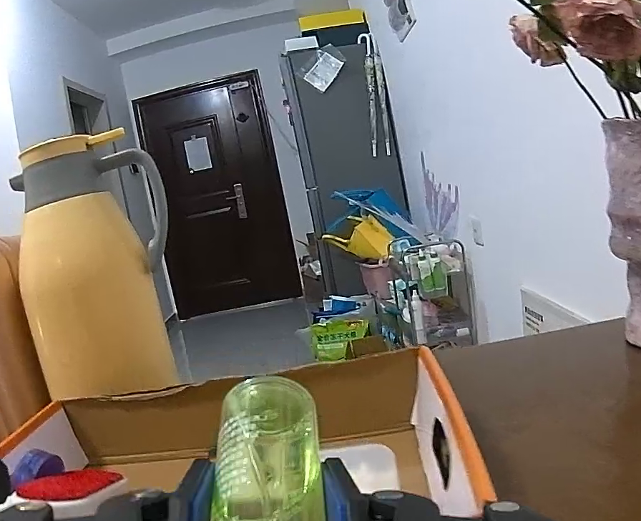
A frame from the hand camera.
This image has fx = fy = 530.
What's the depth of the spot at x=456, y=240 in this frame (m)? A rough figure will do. 2.1 meters
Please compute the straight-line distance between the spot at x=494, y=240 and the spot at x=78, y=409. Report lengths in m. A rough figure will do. 1.5 meters
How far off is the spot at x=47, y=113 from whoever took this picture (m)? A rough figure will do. 3.0 meters
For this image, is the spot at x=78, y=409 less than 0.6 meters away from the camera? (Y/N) Y
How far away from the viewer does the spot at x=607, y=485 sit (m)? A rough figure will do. 0.3 meters
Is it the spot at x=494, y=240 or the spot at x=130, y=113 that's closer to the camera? the spot at x=494, y=240
